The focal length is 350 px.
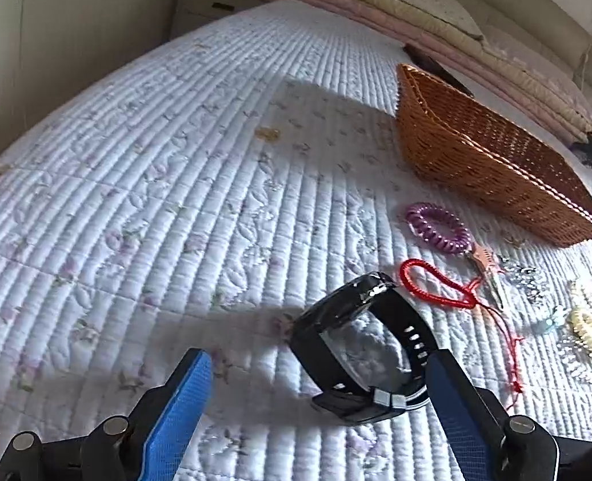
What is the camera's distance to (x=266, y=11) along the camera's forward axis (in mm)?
642

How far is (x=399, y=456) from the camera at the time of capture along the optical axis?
12.7cm

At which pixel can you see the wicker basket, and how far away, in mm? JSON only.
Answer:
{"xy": [490, 154], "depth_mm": 250}

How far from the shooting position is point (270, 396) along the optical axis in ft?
0.44

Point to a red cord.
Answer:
(436, 288)

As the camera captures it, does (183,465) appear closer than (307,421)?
Yes

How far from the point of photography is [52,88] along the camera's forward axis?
2.871 ft

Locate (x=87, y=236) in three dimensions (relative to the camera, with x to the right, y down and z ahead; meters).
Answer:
(-0.107, -0.003, 0.158)

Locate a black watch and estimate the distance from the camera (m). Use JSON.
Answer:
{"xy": [364, 348], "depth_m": 0.163}

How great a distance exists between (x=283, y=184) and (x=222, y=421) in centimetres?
15.2

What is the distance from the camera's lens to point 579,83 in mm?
1367

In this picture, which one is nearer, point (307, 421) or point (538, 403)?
point (307, 421)

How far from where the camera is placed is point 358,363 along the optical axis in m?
0.16

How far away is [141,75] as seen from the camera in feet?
0.97

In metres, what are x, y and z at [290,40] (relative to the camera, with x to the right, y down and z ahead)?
(-0.014, -0.312, 0.488)

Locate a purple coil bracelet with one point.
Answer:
[437, 225]

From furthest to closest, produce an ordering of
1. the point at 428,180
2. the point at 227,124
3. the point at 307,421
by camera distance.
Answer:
1. the point at 428,180
2. the point at 227,124
3. the point at 307,421

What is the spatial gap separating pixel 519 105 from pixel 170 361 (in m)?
1.33

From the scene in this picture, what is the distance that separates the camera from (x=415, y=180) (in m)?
0.28

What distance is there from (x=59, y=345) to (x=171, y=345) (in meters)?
0.05

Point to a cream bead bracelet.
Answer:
[587,325]

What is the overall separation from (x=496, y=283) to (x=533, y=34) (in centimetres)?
189.6
